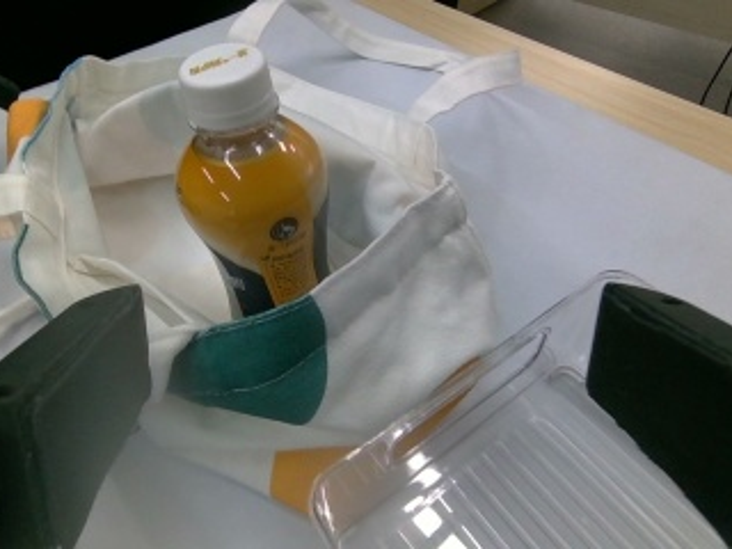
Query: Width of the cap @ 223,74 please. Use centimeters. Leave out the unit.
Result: 2.8
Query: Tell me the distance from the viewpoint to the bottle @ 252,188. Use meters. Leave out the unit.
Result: 0.173
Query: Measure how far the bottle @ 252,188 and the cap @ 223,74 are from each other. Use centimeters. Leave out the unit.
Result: 3.8
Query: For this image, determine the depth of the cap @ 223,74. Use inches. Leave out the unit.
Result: 6.2
